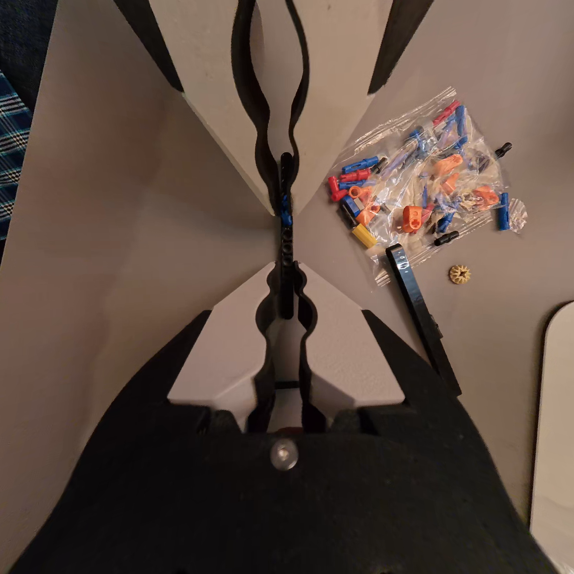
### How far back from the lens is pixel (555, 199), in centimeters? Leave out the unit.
16.4

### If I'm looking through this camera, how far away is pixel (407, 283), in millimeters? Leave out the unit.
147

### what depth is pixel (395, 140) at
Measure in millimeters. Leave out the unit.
159

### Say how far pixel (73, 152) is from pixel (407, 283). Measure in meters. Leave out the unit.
0.223

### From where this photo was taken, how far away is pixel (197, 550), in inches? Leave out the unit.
1.5

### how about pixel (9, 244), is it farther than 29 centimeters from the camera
no

